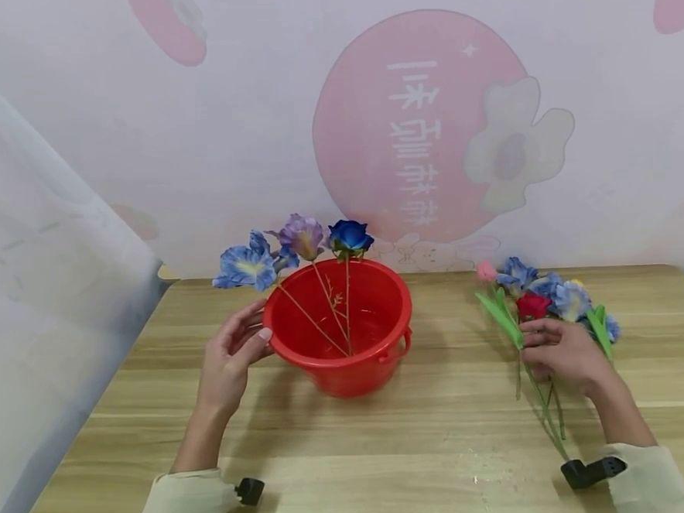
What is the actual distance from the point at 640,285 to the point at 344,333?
0.55 m

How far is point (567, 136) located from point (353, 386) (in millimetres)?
486

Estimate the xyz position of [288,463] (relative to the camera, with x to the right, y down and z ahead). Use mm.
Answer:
(-68, 304, 517)

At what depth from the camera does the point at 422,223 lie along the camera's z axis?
0.61m

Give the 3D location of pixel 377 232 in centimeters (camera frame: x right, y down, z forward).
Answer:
(6.3, -4.6, 65.0)

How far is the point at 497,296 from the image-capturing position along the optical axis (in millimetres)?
588

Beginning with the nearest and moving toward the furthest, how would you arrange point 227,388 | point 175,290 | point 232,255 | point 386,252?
point 227,388, point 232,255, point 386,252, point 175,290

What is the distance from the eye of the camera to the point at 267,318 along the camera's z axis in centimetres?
50.7

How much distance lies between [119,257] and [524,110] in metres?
0.74

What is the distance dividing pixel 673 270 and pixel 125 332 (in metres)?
1.06

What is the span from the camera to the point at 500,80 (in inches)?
15.85

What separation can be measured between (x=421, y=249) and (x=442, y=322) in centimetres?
14.9

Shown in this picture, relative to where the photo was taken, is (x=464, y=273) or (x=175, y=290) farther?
(x=175, y=290)

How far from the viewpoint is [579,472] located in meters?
0.39

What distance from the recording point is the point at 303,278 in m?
0.56

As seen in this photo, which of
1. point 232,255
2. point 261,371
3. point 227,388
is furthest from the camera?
point 261,371

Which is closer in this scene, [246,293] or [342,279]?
[342,279]

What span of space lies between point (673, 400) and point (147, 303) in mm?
954

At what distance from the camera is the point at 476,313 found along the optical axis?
0.64m

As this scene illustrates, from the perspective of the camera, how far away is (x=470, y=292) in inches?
26.65

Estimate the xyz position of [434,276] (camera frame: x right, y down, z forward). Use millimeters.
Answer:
(182, 44, 723)

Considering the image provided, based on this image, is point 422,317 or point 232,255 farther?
point 422,317

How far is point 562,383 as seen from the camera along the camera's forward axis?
520mm
